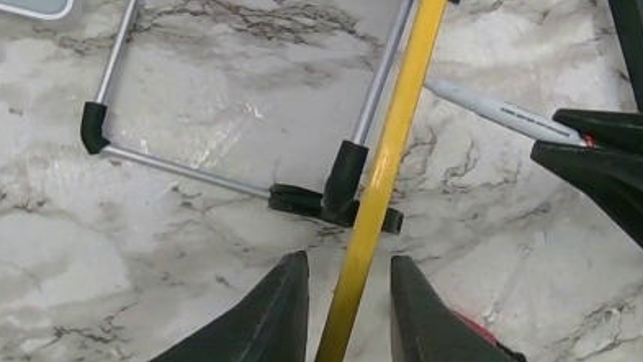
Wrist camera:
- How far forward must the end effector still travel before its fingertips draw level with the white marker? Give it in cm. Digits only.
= 11.8
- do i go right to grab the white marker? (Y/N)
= Y
